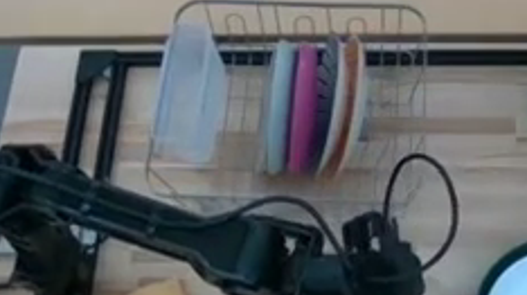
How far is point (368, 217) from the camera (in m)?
0.809
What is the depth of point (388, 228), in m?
0.811
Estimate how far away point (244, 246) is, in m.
0.666
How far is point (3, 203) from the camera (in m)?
0.671
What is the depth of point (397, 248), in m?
0.741
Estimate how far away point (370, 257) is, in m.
0.667
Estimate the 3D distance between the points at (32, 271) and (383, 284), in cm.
48.3
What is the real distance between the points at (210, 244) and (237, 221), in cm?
3.2
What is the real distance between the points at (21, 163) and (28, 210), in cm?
7.0
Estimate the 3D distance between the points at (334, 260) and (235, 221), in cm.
10.2
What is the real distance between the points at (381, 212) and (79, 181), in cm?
32.3
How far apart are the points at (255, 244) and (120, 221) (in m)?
0.123
